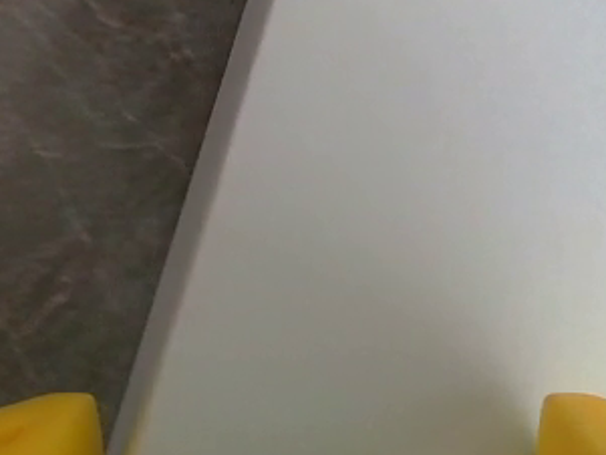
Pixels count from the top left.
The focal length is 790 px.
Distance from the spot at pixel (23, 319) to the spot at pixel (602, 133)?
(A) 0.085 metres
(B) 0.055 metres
(A) 0.085 metres

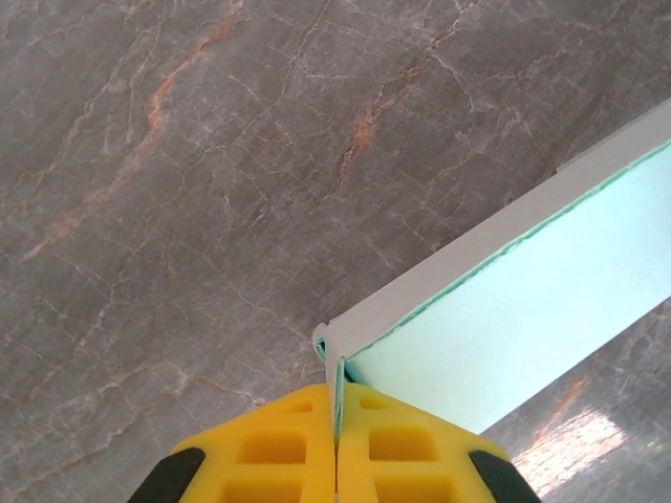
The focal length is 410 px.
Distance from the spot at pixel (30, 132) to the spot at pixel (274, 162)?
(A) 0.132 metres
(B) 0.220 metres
(A) 0.132 metres

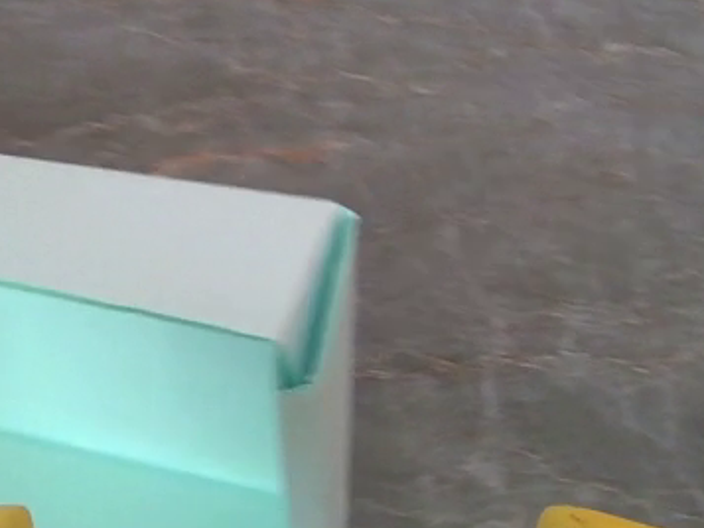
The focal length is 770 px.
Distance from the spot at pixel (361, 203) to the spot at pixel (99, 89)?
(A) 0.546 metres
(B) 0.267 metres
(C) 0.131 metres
(C) 0.131 metres

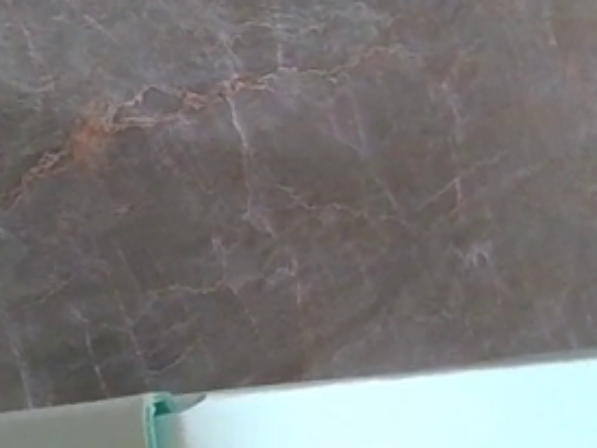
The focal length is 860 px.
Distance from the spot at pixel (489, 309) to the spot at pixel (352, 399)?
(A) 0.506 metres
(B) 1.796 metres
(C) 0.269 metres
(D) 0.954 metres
(C) 0.269 metres

